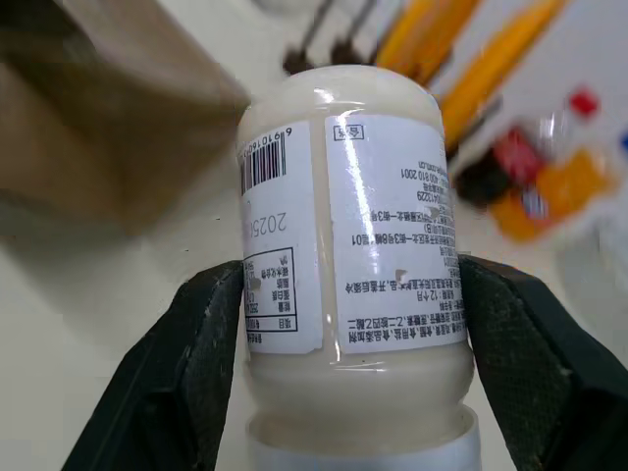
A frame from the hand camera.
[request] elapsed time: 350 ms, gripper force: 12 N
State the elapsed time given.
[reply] The elapsed time is 350 ms.
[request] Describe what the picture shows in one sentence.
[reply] Two black gripper fingers are on either side of a pale, labelled bottle whose printed text is upside down, while a brown object, orange items and small colourful bottles appear blurred in the background.
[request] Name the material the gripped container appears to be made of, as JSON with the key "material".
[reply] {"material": "plastic"}
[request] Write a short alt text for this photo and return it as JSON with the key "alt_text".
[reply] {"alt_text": "A cream-coloured bottle with a white printed label, shown upside down between two black gripper fingers, with blurry objects behind it"}
[request] depth from camera for the point at column 364, row 288
Report lengths in meters.
[reply] It's roughly 0.078 m from the lens.
[request] Guess how far the bottle at column 348, row 265 is from the lens. Report lengths in meters.
[reply] About 0.080 m from the camera.
[request] Estimate the camera's range to the point at column 191, row 378. Report lengths in meters.
[reply] Around 0.064 m.
